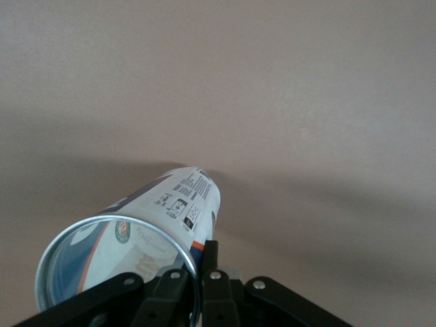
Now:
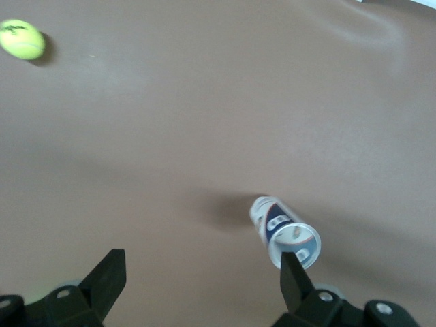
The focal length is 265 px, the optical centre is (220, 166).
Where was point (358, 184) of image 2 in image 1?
[331, 131]
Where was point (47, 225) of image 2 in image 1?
out of view
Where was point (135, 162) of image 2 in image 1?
out of view
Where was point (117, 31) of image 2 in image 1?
out of view
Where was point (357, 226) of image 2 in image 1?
[336, 202]
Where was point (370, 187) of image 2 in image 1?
[351, 135]
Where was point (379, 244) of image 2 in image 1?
[372, 225]
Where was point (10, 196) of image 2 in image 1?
out of view
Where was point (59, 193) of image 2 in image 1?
out of view
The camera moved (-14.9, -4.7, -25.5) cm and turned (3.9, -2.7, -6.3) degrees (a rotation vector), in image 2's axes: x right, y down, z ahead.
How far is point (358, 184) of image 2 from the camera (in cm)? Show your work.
In image 1: (331, 131)
Lens distortion: small
With the camera's turn undone = (331, 131) rotated by (-3.9, 2.7, 6.3) degrees = (348, 162)
Disparity in y = 162 − 184 = -22 px
Pixels from centre = 162 − 166 = -4 px
Depth = (focal length × move down − pixels from centre × move ahead) / disparity = (265 × (-4.7) − (-4) × (-25.5)) / (-22) = (-1245.5 − 102) / (-22) = -1347.5 / (-22) = 61.2 cm
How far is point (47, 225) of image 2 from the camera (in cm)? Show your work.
In image 1: out of view, so can't triangulate
Depth by eye ≈ 59.0 cm
